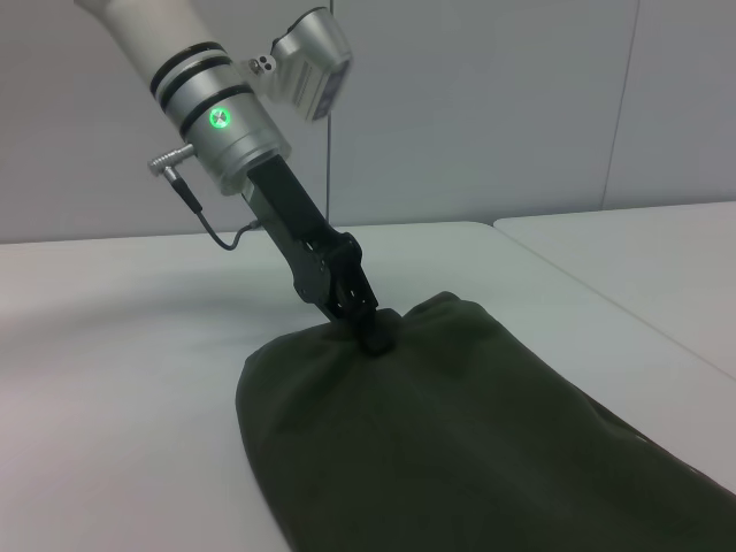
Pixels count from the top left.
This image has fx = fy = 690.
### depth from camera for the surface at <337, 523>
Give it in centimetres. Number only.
36.8

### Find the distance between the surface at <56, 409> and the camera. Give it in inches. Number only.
18.3

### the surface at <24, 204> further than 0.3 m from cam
yes

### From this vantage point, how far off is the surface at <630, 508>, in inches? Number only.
15.2

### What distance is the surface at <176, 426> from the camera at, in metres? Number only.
0.455

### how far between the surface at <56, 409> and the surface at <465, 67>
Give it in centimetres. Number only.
60.7

